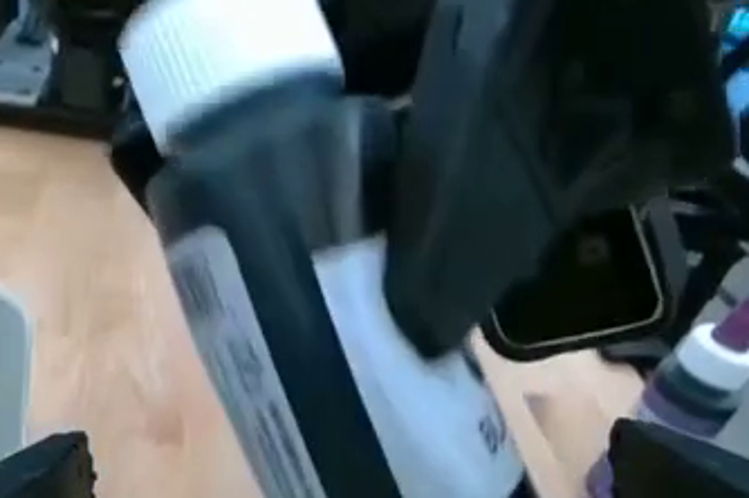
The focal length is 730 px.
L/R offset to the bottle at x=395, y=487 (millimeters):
4 right
